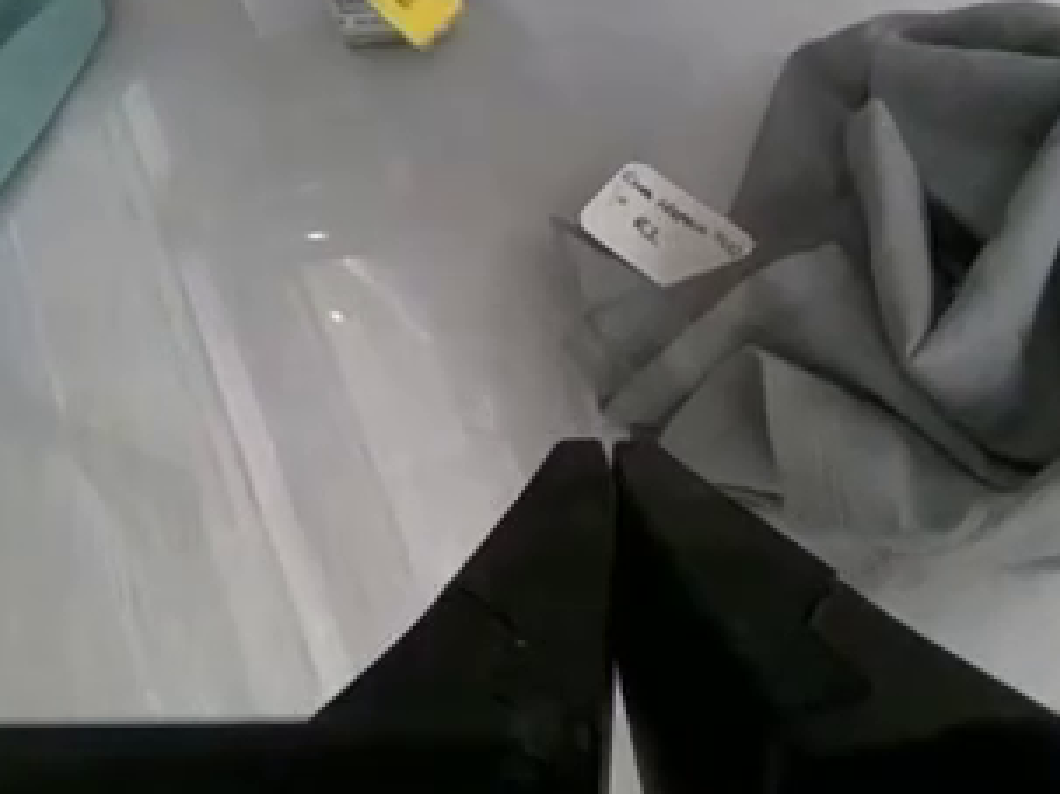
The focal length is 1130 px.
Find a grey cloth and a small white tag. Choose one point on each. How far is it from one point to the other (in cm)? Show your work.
Grey cloth: pixel (914, 376), depth ≈ 28.2 cm
Small white tag: pixel (648, 222), depth ≈ 36.9 cm
Gap in the image plane ≈ 7.1 cm
Depth gap = 36.9 - 28.2 = 8.7 cm
Straight-line distance = sqrt(gap in the image plane^2 + depth gap^2) = sqrt(7.1^2 + 8.7^2) = 11.2 cm
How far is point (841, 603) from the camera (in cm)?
7.1
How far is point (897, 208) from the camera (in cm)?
31.0
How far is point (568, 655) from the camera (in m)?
0.064
